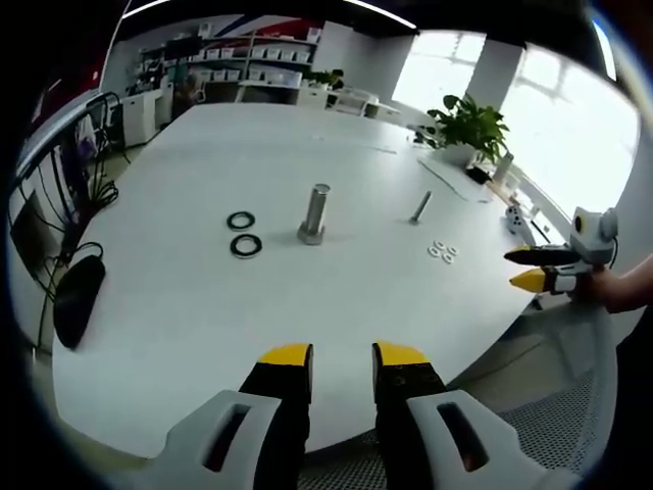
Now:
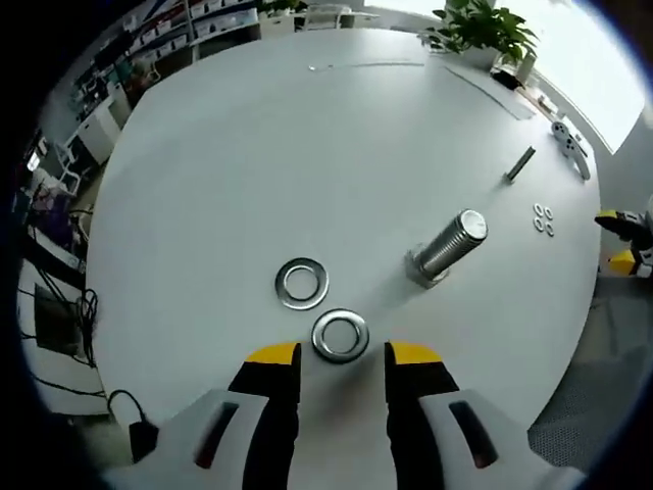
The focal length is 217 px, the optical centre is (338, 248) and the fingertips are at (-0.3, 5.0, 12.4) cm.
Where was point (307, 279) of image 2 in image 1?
[243, 222]
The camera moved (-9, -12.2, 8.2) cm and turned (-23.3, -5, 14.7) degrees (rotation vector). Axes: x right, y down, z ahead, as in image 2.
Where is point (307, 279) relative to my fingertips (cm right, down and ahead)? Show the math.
Same point in image 1: (243, 222)
Lens distortion: small
Corrected for the turn = (243, 222) rotated by (23.3, 5, -14.7) degrees = (240, 153)
Parallax in y = 153 - 279 = -126 px
Pixels from centre = 153 - 248 = -95 px
Depth = (focal length · move down - pixels from centre · move ahead) / parallax = (217 · (-12.2) - (-95) · 8.2) / (-126) = (-2647.4 - (-779)) / (-126) = -1868.4 / (-126) = 14.8 cm
Right of the camera = (x - centre x) · depth / focal length = (307 - 338) · 14.8 / 217 = -2.1 cm
Down from the camera = (y - centre y) · depth / focal length = (279 - 248) · 14.8 / 217 = 2.1 cm
From the fingertips = (right, down, depth) - fingertips = (-2.1, 2.1, 14.8) - (-0.3, 5.0, 12.4) = (-1.8, -2.9, 2.4) cm
Between the fingers? no
